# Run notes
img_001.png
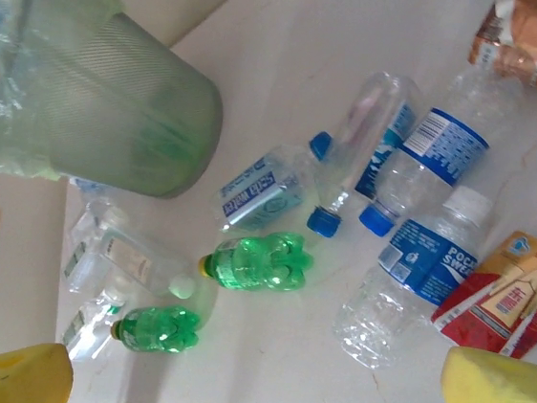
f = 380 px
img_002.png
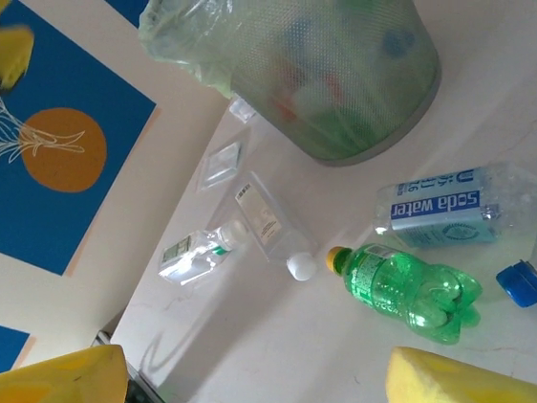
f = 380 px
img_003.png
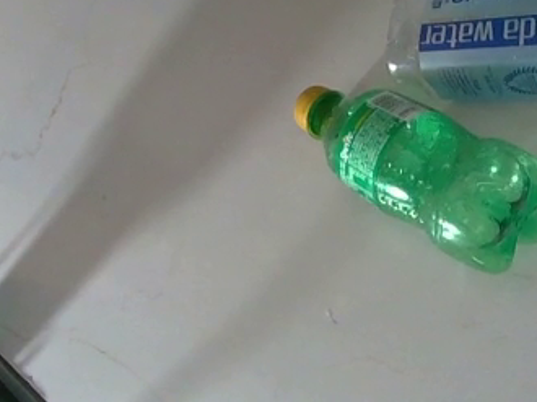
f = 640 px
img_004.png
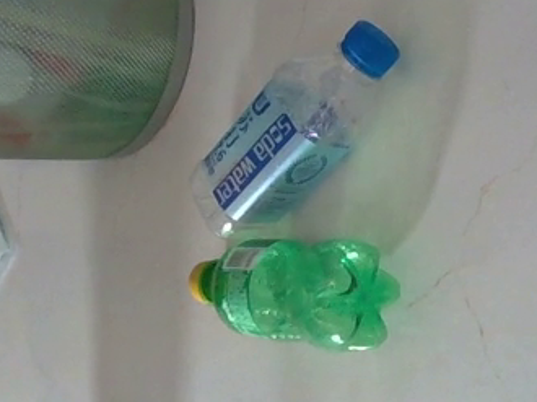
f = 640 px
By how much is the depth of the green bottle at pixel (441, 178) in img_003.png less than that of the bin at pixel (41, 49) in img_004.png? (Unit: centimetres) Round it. 13
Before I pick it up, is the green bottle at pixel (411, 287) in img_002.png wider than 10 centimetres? no
